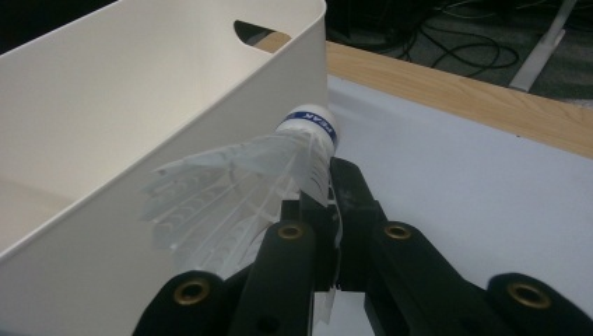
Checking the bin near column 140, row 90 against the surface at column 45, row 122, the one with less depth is the surface at column 45, row 122.
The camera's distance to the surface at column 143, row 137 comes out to 32 cm.
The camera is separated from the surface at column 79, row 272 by 14 cm.
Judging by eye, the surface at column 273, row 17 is 25 cm from the camera.
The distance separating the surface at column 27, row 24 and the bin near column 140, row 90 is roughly 74 cm.
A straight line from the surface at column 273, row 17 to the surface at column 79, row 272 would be 22 cm long.
